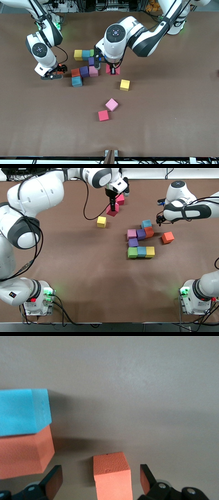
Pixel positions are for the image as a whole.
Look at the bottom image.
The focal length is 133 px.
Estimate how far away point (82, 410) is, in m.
0.236
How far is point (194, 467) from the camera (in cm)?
29.4
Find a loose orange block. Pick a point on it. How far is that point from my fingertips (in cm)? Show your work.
Where the fingertips would meet: pixel (101, 466), depth ≈ 16.4 cm
Loose orange block: pixel (112, 476), depth ≈ 20.9 cm
Forward = object depth - fingertip depth = 20.9 - 16.4 = 4.5 cm
Right of the fingertips ≈ 1.4 cm
Down from the fingertips ≈ 3.2 cm
Total distance = √(forward² + right² + down²) = √(4.5² + 1.4² + 3.2²) = 5.7 cm
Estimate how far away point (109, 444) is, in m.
0.258
